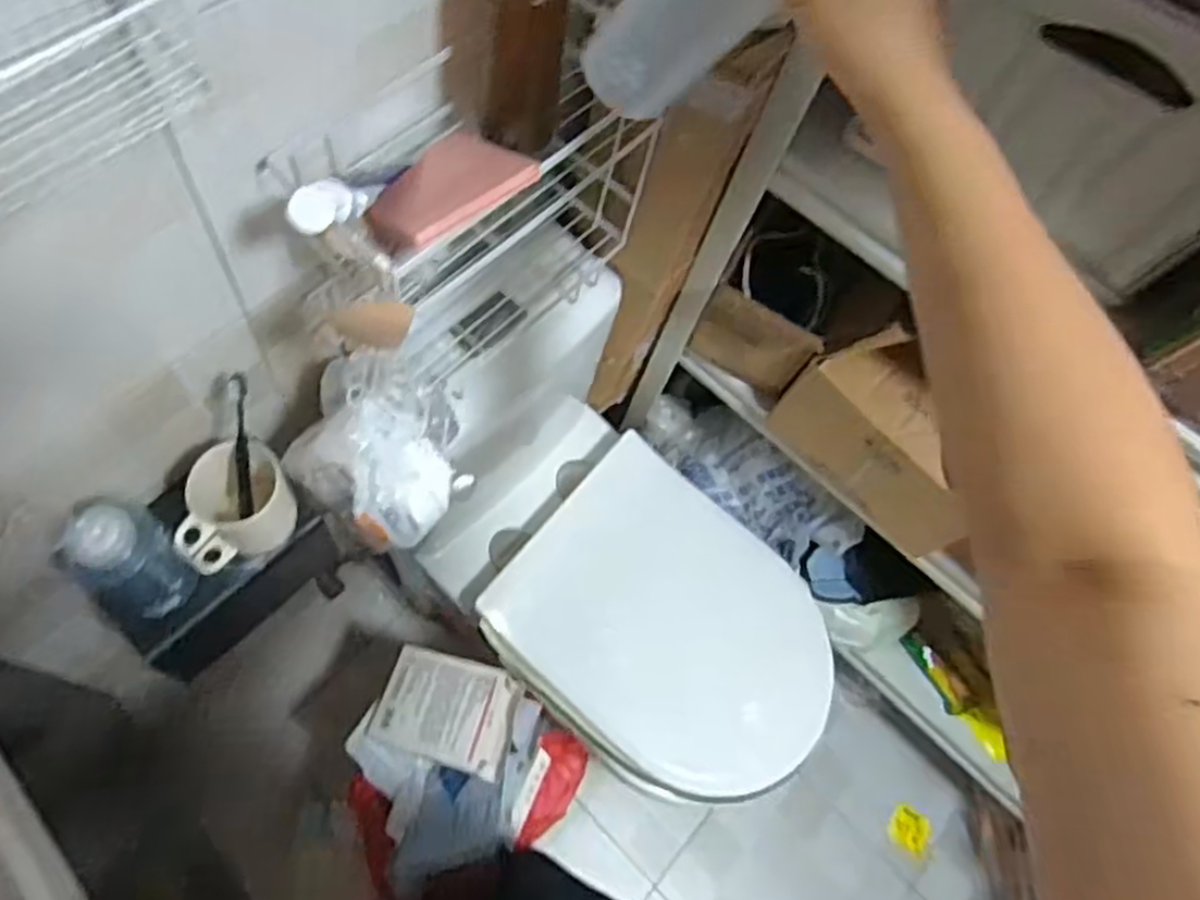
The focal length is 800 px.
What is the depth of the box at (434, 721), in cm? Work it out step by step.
Opposite edges: (374, 708), (506, 748)
True size ≈ 18.3 cm
Size in the image = √((506 − 374)² + (748 − 708)²) = 138 px
Distance = focal length × true size ÷ size in the image = 800 × 18.3 ÷ 138 = 106.1 cm
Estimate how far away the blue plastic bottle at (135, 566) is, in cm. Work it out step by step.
Opposite edges: (76, 505), (177, 610)
True size ≈ 12.6 cm
Size in the image = √((177 − 76)² + (610 − 505)²) = 146 px
Distance = focal length × true size ÷ size in the image = 800 × 12.6 ÷ 146 = 69.0 cm
